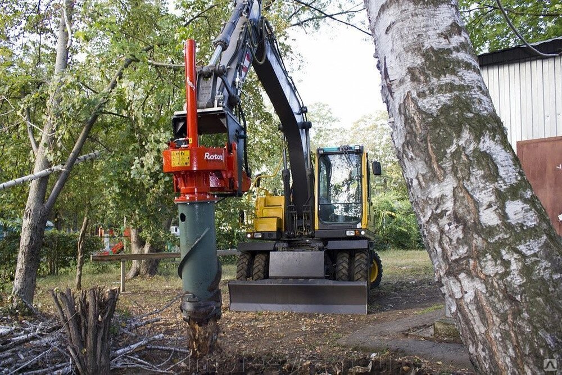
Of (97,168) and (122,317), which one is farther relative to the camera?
(97,168)

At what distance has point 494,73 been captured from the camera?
7.03 m

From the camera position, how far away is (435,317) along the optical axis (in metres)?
7.04

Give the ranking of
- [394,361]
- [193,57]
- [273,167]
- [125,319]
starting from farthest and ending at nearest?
1. [273,167]
2. [125,319]
3. [193,57]
4. [394,361]

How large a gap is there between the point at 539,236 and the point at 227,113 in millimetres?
3818

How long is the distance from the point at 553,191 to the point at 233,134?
3.83 metres

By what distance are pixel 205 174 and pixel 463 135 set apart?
2853 mm

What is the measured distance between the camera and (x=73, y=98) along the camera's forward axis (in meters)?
8.80

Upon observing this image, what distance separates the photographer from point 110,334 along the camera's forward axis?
5.34 m

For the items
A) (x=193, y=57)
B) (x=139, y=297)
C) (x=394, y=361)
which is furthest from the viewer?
(x=139, y=297)

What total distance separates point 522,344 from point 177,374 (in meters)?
3.35

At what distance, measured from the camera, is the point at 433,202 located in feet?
6.97

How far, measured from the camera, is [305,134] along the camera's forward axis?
10219 millimetres

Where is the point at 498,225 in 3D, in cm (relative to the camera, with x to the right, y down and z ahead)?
(81, 14, 197)

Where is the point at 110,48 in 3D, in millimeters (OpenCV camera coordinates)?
(-2940, -2403, 9125)

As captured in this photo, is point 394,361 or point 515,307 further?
point 394,361

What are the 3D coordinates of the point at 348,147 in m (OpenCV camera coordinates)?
(1.29, -0.78, 10.19)

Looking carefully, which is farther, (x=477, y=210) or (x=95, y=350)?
(x=95, y=350)

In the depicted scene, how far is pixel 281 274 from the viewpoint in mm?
9273

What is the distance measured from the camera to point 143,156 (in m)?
9.91

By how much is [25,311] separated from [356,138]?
4382 cm

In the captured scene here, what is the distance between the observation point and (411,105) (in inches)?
87.5

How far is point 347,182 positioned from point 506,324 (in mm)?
8193
